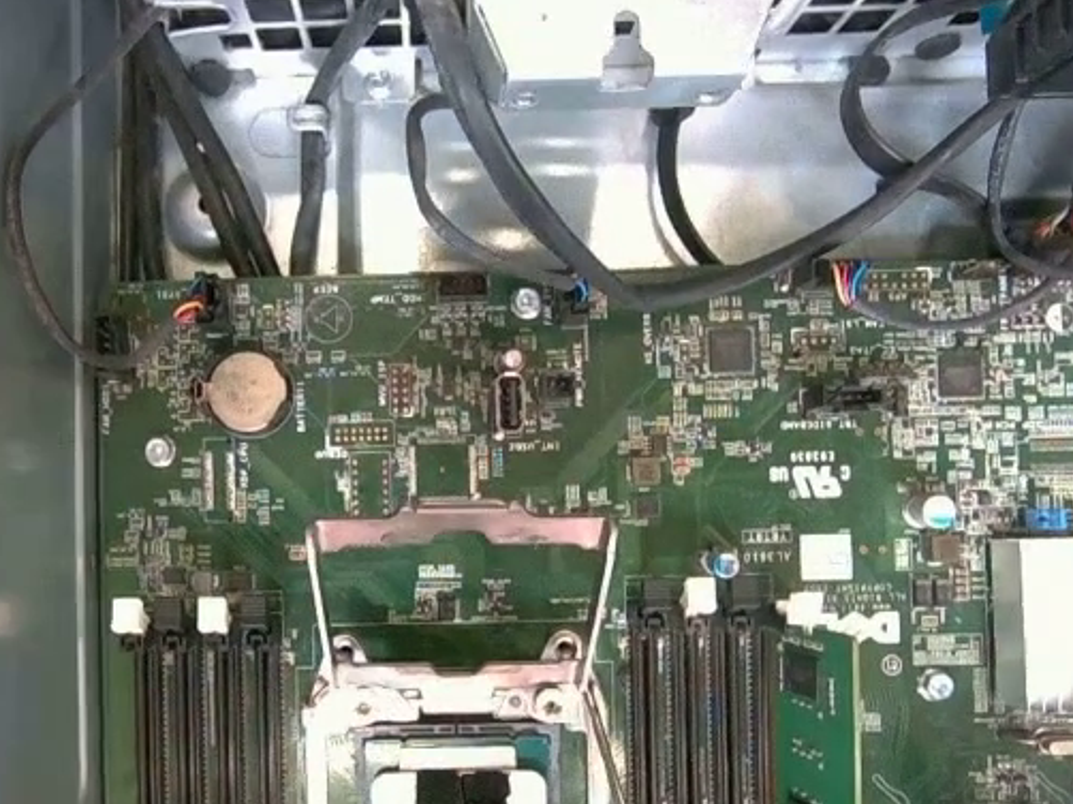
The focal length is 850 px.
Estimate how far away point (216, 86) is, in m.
0.23
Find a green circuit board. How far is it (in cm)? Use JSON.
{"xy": [766, 428], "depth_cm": 21.4}
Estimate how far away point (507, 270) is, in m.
0.22
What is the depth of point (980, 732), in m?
0.21
